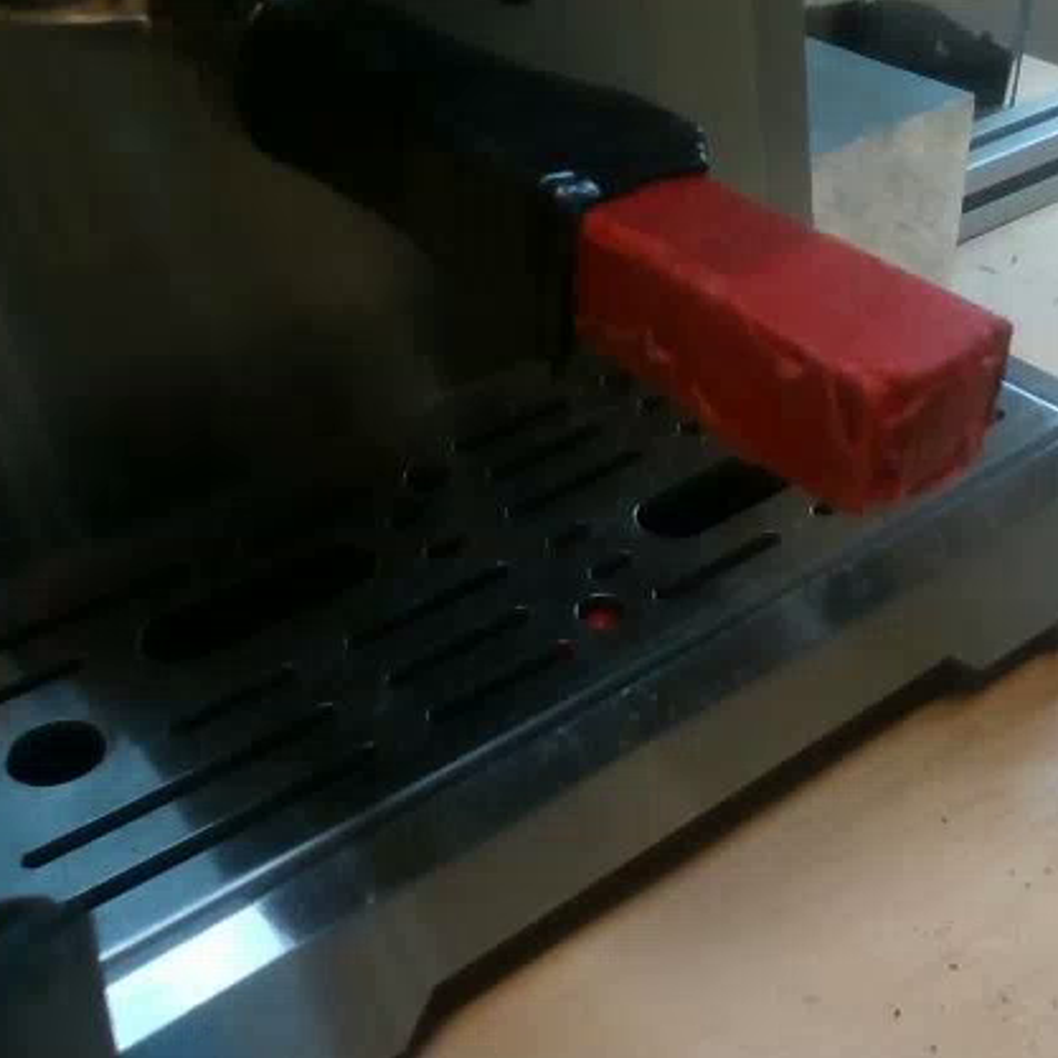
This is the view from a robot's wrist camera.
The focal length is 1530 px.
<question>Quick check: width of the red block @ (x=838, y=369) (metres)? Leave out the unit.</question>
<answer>0.025</answer>
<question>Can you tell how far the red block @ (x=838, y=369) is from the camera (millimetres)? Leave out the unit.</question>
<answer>146</answer>
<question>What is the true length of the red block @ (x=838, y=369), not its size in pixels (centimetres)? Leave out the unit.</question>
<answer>4.8</answer>
